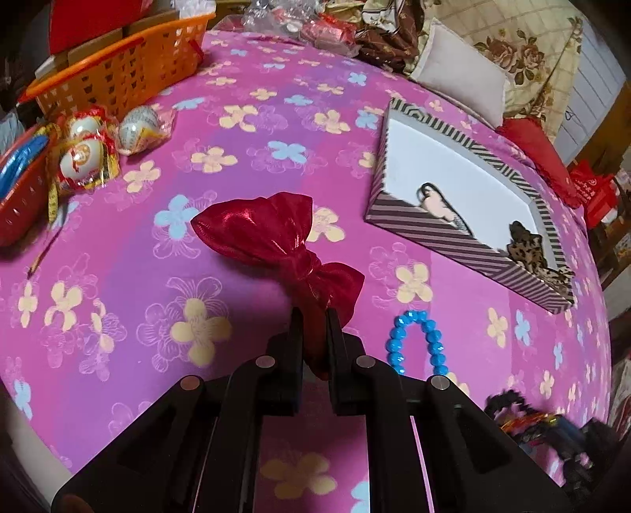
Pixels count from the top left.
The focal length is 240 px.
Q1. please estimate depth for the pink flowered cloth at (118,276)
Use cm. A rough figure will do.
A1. 13 cm.

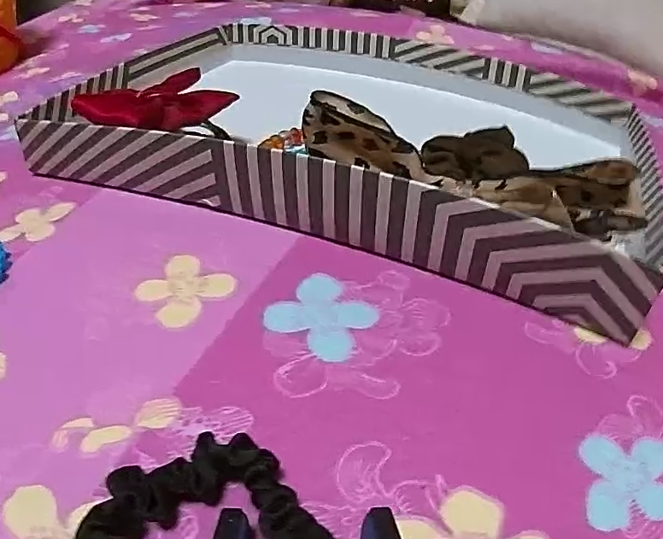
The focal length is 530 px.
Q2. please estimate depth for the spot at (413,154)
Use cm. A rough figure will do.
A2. 21 cm.

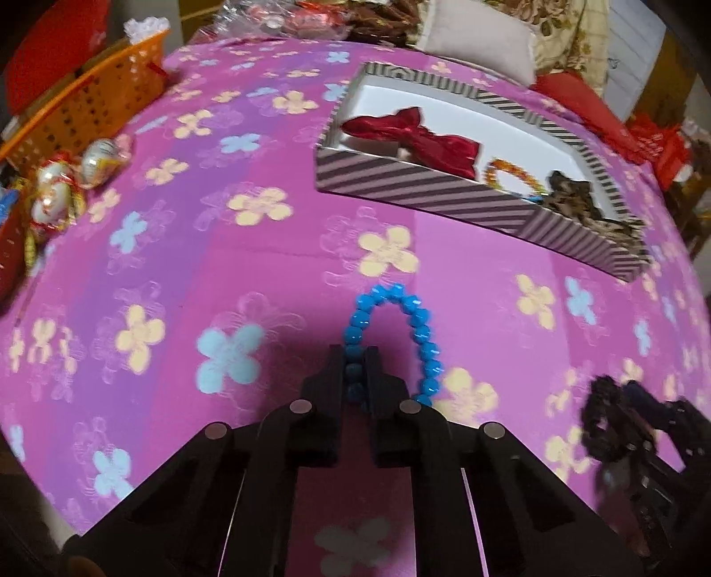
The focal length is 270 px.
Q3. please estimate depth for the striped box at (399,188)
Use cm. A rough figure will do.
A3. 16 cm.

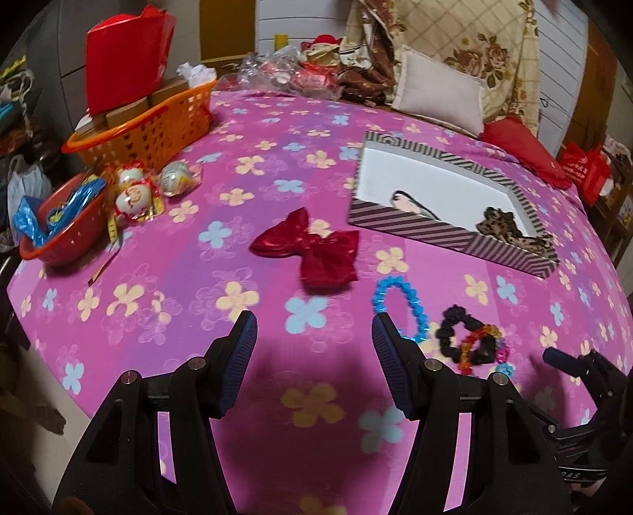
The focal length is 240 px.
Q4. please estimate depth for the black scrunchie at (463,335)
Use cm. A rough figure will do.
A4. 19 cm.

